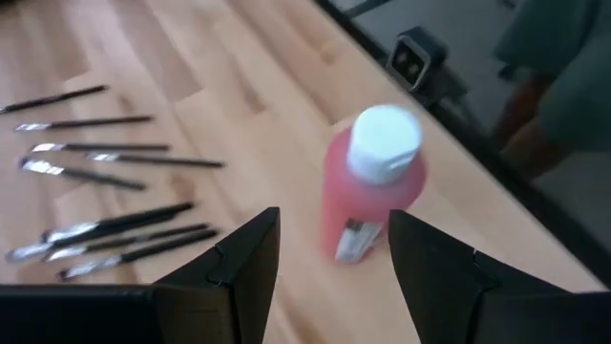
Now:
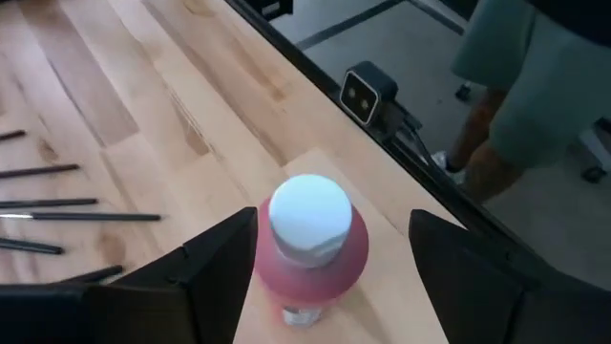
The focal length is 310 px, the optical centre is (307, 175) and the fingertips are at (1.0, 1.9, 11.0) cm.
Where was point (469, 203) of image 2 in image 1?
[511, 169]
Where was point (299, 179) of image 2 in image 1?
[374, 111]
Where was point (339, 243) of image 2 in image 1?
[407, 160]
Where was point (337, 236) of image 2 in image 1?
[406, 153]
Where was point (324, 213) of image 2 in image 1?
[396, 136]
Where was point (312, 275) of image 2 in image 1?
[378, 192]
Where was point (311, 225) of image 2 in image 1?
[386, 144]
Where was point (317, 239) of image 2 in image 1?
[390, 154]
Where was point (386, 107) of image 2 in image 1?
[434, 71]
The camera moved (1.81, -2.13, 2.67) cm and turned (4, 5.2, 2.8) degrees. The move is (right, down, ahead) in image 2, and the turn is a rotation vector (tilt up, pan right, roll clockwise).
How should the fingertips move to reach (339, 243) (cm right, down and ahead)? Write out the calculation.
In image 1: (407, 160)
Lens distortion: small
Corrected for the turn = (407, 160) rotated by (-4, -5.2, -2.8) degrees = (376, 178)
Shift in y = 178 - 243 = -65 px
Pixels from centre = 178 - 175 = 3 px
Depth = (focal length * move down - pixels from centre * move ahead) / shift = (310 * (-2.13) - 3 * 2.67) / (-65) = (-660.3 - 8.01) / (-65) = -668.31 / (-65) = 10.3 cm
Right of the camera = (x - centre x) * depth / focal length = (339 - 307) * 10.3 / 310 = 1.1 cm
Down from the camera = (y - centre y) * depth / focal length = (243 - 175) * 10.3 / 310 = 2.3 cm
Offset = (right, down, depth) - fingertips = (1.1, 2.3, 10.3) - (1.0, 1.9, 11.0) = (0.1, 0.4, -0.7) cm
Between the fingers? yes
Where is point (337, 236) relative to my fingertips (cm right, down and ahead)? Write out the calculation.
In image 1: (406, 153)
Lens distortion: small
Corrected for the turn = (406, 153) rotated by (-4, -5.2, -2.8) degrees = (375, 171)
Shift in y = 171 - 236 = -65 px
Pixels from centre = 171 - 175 = -4 px
Depth = (focal length * move down - pixels from centre * move ahead) / shift = (310 * (-2.13) - (-4) * 2.67) / (-65) = (-660.3 - (-10.68)) / (-65) = -649.62 / (-65) = 10.0 cm
Right of the camera = (x - centre x) * depth / focal length = (337 - 307) * 10.0 / 310 = 1.0 cm
Down from the camera = (y - centre y) * depth / focal length = (236 - 175) * 10.0 / 310 = 2.0 cm
Offset = (right, down, depth) - fingertips = (1.0, 2.0, 10.0) - (1.0, 1.9, 11.0) = (0.0, 0.1, -1.0) cm
Between the fingers? yes
